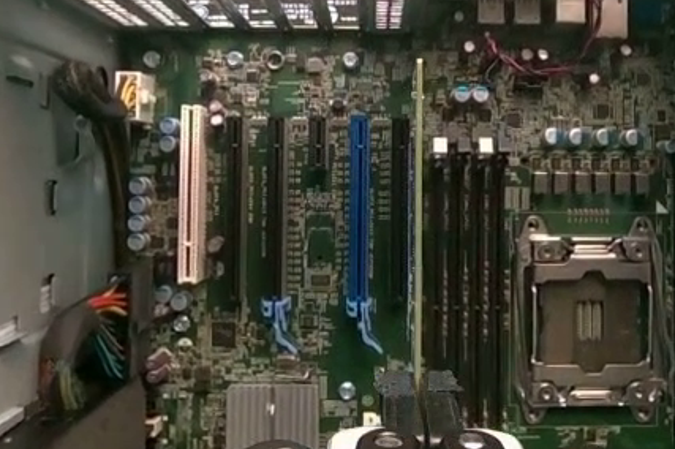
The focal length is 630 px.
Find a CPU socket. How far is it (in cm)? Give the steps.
Position in the image: (587, 305)
Edge pixels: (590, 237), (590, 405)
Apparent size = 405 − 237 = 168 px
Real size ≈ 8.3 cm
Distance from the camera = focal length × real size / apparent size = 630 × 8.3 / 168 = 31.1 cm
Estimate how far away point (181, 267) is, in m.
0.295
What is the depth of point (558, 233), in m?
0.315
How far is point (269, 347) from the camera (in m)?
0.309
